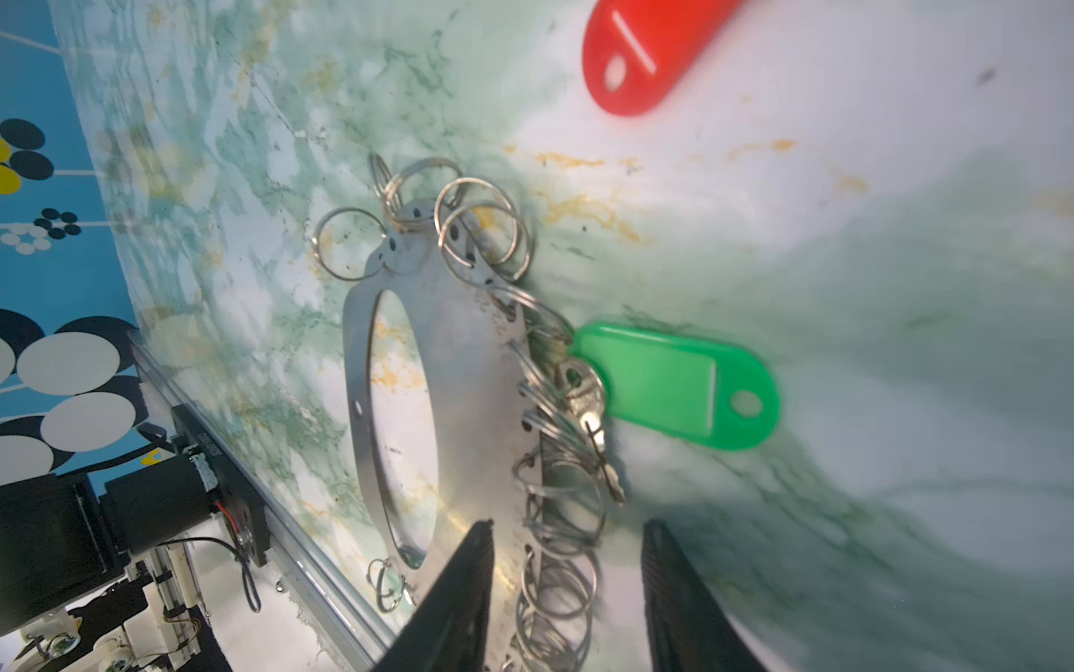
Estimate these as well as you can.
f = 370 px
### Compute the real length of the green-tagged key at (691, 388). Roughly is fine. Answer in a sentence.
That's around 4cm.

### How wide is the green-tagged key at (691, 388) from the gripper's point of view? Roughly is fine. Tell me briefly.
2cm or so.

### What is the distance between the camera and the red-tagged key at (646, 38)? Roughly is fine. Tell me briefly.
Roughly 7cm.

